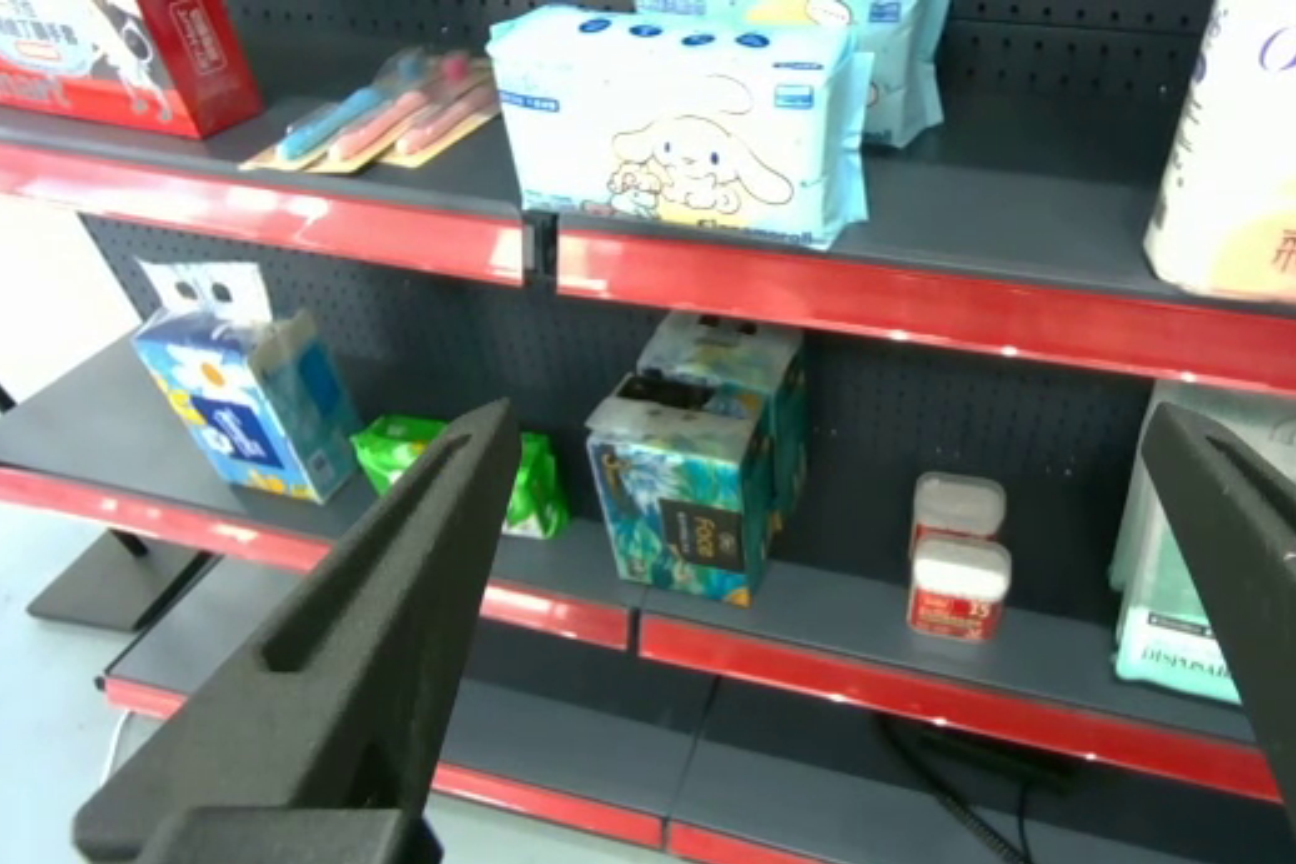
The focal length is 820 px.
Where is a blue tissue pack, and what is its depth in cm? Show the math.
Position in the image: (685, 121)
Edge pixels: (502, 111), (861, 141)
Span in pixels = sqrt((861 - 502)^2 + (141 - 111)^2) = 360 px
Physical span: about 20.6 cm
Distance from the camera = focal length * physical span / span in pixels = 820 * 20.6 / 360 = 46.9 cm
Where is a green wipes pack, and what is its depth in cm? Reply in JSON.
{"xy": [390, 445], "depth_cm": 77.4}
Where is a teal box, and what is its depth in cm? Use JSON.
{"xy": [680, 448], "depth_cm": 65.4}
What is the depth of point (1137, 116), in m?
0.61
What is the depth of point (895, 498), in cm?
86.1
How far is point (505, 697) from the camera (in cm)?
106.6
